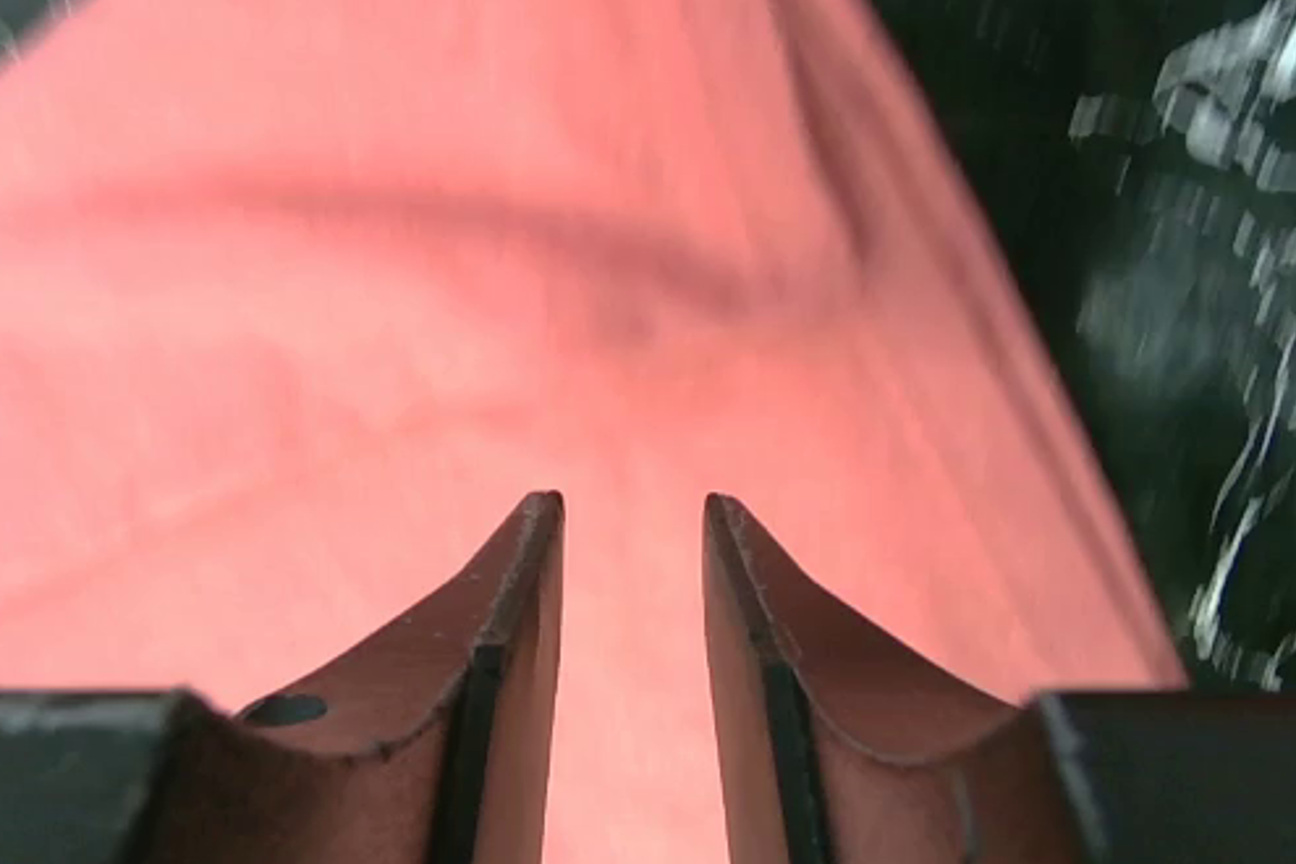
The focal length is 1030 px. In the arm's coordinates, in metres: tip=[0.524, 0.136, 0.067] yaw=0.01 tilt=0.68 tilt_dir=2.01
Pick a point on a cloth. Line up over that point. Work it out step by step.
Cloth: pixel (483, 158)
Where the gripper would land: (722, 418)
Gap right in the image ≈ -0.046 m
Gap up in the image ≈ 0.048 m
Image right, in the arm's axes = (cos(yaw), sin(yaw)) = (cos(0.01), sin(0.01)) = (1.000, 0.010)
Image up, in the arm's axes = (-sin(yaw), cos(yaw)) = (-0.010, 1.000)
Move = gap right × image right + gap up × image up = -0.046 × (1.000, 0.010) + 0.048 × (-0.010, 1.000) = (-0.046, 0.048) m
New position = tip + move = (0.524, 0.136) + (-0.046, 0.048) = (0.478, 0.184) m
Distance to move = √((-0.046)² + 0.048²) = 0.066 m
Lined up already (within 0.02 m)? 0.066 ≥ 0.02, so no
